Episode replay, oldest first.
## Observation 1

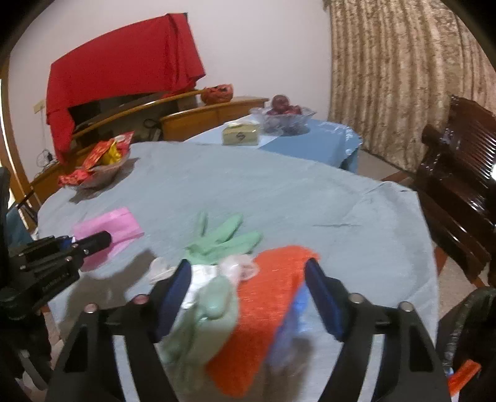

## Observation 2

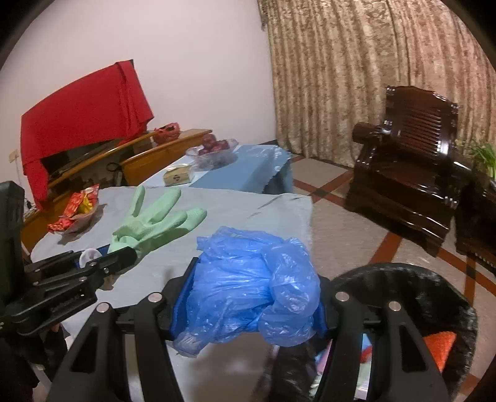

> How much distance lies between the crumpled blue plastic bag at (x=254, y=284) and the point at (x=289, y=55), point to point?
Just about 2.619 meters.
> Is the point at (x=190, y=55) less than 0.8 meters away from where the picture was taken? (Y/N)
N
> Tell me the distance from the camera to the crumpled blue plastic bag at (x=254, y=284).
That's 0.086 meters.
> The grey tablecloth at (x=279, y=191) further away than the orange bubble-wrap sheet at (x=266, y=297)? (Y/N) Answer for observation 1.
Y
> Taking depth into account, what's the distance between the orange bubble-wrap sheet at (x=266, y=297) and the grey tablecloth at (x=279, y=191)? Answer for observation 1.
About 0.247 meters.
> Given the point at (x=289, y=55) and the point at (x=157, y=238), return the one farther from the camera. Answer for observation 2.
The point at (x=289, y=55), I'd say.
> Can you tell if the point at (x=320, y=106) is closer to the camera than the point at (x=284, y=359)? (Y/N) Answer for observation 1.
N
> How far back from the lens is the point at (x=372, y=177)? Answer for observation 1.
1.363 meters, roughly.
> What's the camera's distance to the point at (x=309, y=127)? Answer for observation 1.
Around 0.755 meters.
